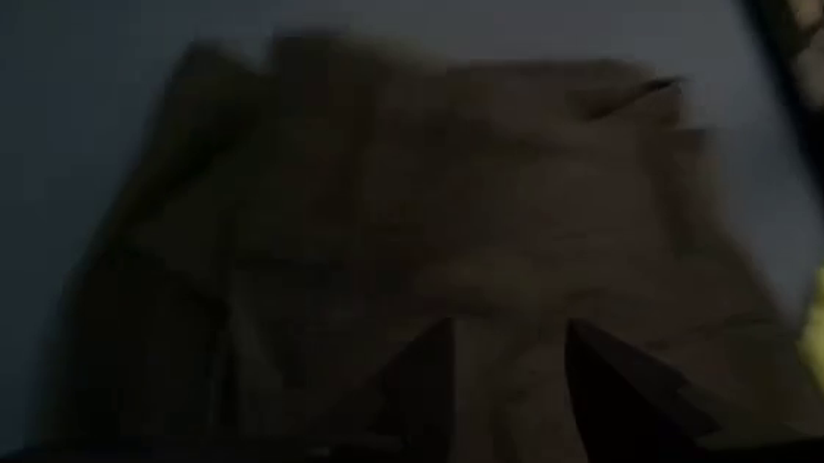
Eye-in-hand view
Query: Robot, is the garment seen at (422,193) under 2 in from your finger tips? Reply YES or NO.
Result: NO.
